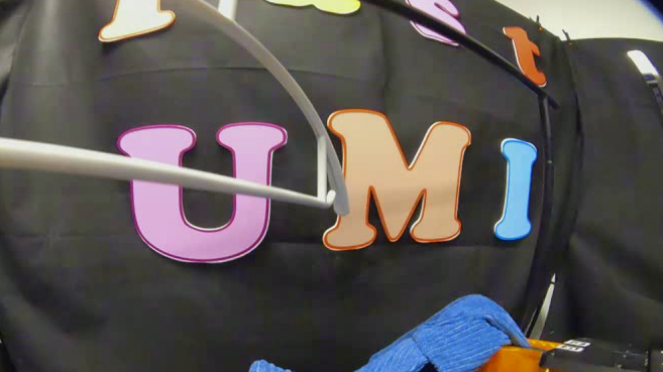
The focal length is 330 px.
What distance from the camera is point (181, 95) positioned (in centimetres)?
54.5

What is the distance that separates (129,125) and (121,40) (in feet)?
0.763

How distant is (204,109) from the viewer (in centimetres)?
55.8

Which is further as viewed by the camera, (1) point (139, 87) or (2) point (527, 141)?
(2) point (527, 141)

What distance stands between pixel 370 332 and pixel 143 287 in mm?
492

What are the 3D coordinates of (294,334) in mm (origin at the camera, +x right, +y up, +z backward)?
(-68, -337, -582)

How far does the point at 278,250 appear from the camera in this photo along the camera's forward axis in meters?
0.584

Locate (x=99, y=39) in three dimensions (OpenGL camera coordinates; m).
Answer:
(-0.455, 0.396, -0.493)

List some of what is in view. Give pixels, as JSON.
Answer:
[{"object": "black rail", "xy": [425, 17]}, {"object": "bare white hanger", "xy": [80, 167]}]

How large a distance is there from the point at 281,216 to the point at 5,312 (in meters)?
0.637

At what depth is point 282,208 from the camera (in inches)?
23.27

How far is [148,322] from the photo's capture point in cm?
48.7

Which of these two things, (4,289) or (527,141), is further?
(527,141)

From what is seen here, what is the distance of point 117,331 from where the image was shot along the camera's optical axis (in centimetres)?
45.9

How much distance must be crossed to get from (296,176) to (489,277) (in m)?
0.559

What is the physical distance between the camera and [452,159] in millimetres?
694

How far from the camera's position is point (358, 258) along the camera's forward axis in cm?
63.0

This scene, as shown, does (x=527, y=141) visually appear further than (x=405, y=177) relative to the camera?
Yes
